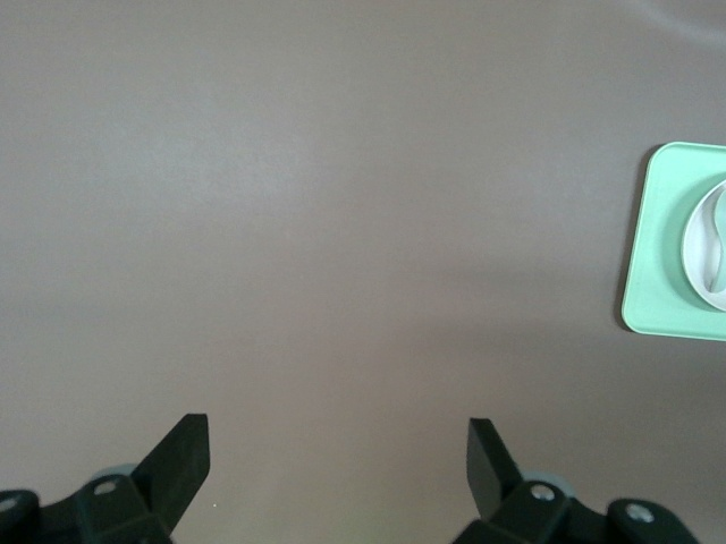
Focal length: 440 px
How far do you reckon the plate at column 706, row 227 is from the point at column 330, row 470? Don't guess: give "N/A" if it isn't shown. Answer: 62.7 centimeters
